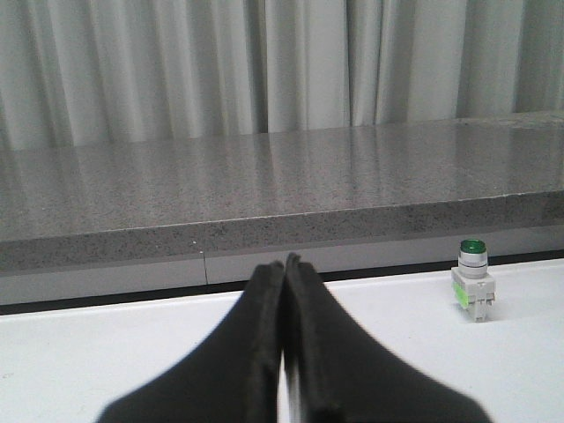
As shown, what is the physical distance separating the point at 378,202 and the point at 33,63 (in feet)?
3.155

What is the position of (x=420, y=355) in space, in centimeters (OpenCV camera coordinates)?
(13.0, 15.4, 40.8)

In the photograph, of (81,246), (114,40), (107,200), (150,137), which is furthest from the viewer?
(150,137)

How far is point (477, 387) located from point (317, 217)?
23.7 cm

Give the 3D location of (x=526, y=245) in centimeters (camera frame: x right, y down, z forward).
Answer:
(31.7, 7.0, 56.6)

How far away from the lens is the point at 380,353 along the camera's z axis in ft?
0.246

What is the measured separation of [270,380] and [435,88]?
1.215m

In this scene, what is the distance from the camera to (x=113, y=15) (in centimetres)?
103.4

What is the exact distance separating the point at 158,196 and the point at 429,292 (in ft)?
1.285

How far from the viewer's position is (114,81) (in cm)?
109.5

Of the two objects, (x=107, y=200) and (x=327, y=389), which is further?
(x=107, y=200)

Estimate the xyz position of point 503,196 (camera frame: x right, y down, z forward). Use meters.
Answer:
(0.269, 0.005, 0.530)

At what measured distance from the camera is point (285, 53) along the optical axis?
1094 millimetres

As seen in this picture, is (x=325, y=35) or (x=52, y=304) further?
(x=325, y=35)

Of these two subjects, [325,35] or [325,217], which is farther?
[325,35]

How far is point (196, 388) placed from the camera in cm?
6.5

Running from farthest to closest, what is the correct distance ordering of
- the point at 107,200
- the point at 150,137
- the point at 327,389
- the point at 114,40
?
the point at 150,137
the point at 114,40
the point at 107,200
the point at 327,389

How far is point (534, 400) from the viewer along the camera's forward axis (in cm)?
34.8

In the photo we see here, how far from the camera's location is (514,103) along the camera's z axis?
1.185m

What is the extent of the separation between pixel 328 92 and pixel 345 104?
0.177ft

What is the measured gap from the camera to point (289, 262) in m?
0.127

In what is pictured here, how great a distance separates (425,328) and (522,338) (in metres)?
0.089

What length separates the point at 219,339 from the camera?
81mm
